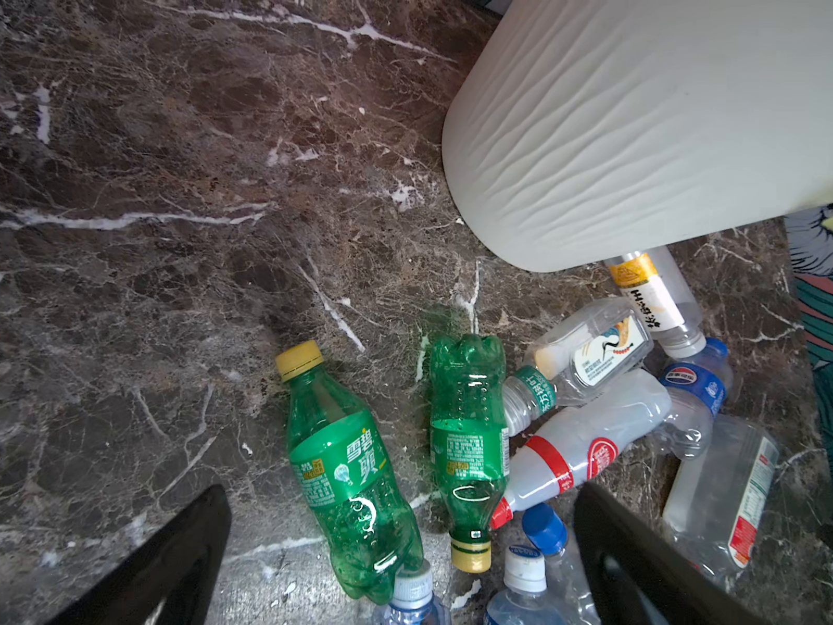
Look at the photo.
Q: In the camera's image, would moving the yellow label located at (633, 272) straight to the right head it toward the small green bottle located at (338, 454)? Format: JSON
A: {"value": "no"}
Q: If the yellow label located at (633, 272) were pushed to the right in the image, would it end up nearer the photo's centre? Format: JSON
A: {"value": "no"}
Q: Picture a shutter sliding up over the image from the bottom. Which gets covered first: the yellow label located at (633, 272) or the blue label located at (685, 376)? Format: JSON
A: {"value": "the blue label"}
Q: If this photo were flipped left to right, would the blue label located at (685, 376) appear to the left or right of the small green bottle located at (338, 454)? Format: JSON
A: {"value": "left"}
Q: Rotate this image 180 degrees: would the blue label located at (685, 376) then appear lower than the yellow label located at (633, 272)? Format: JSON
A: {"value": "no"}
